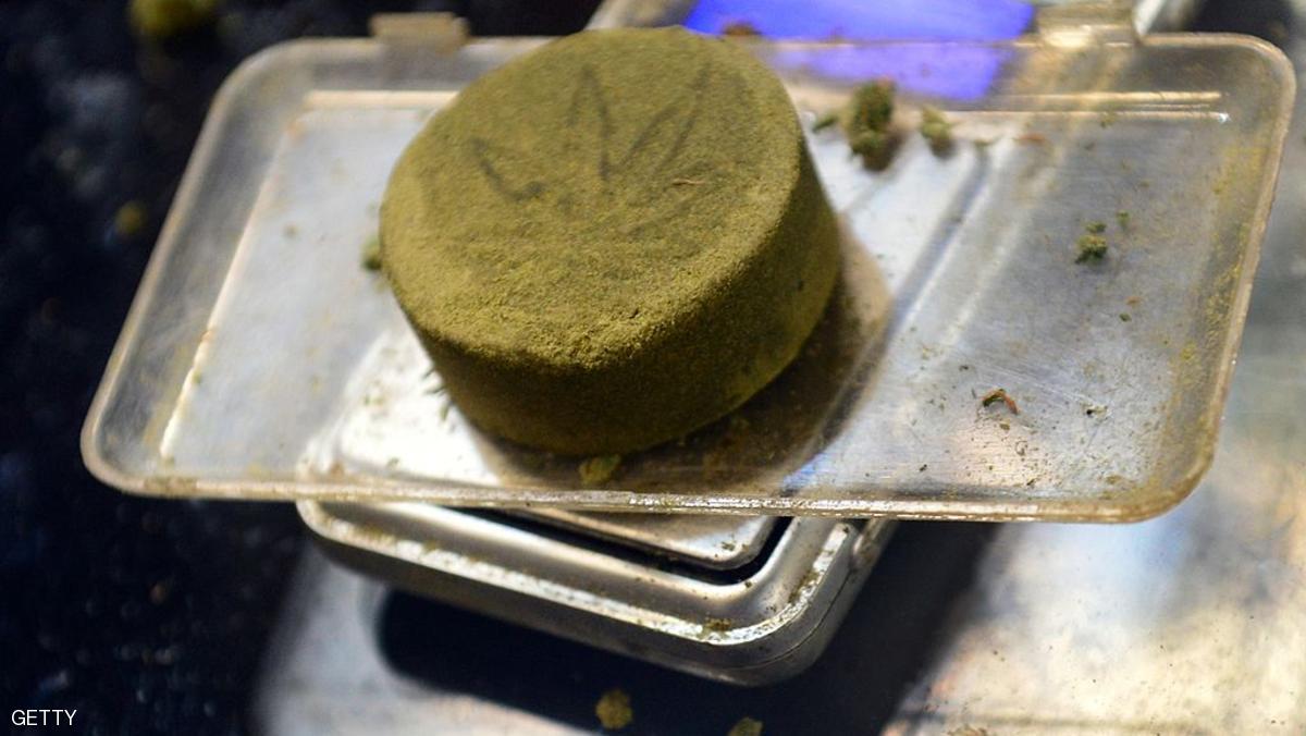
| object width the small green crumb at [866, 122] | 0.9 cm |
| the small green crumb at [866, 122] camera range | 23.0 cm |
